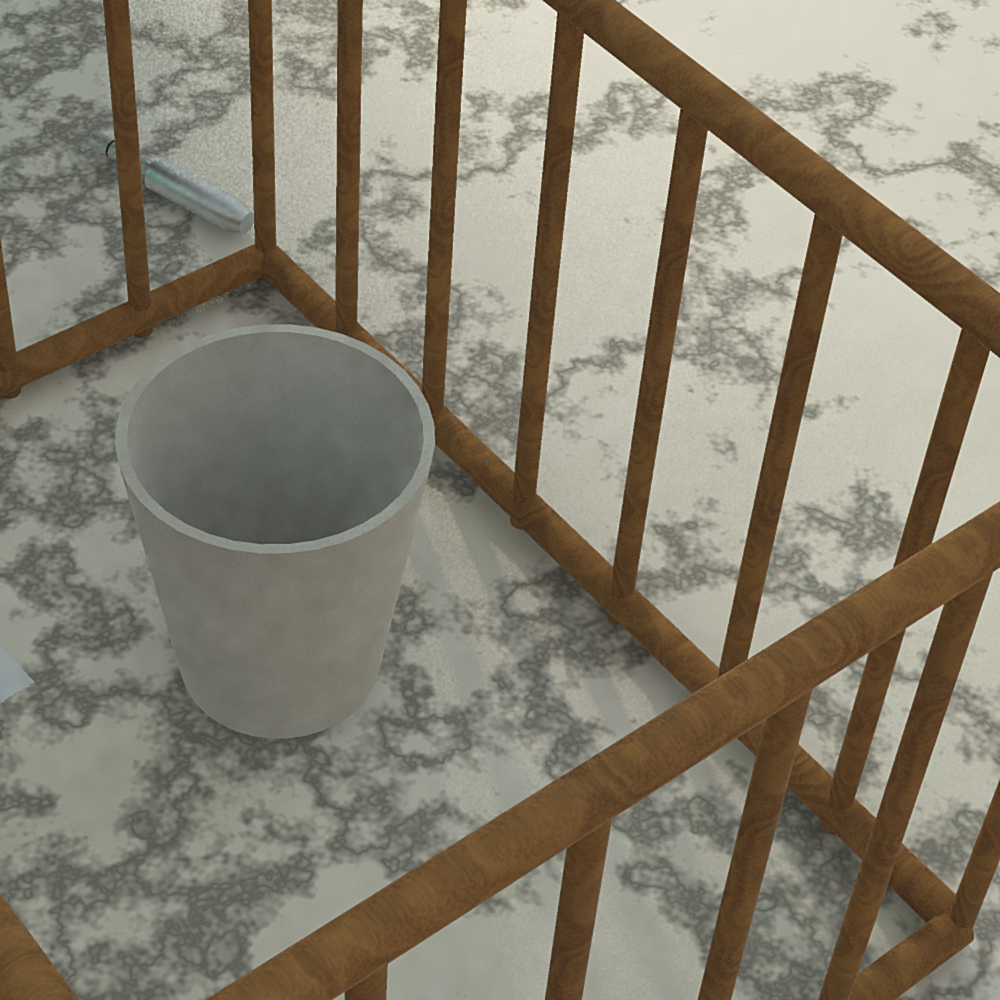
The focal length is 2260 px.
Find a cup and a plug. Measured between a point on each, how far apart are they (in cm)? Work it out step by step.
Cup: pixel (276, 477), depth ~ 64.7 cm
Plug: pixel (186, 189), depth ~ 78.1 cm
Gap in the image plane ~ 11.0 cm
Depth gap = 78.1 - 64.7 = 13.4 cm
Distance = sqrt(gap in the image plane**2 + depth gap**2) = sqrt(11.0**2 + 13.4**2) = 17.3 cm
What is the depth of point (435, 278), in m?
0.67
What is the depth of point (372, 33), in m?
0.86
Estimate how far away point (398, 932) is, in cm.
37.1
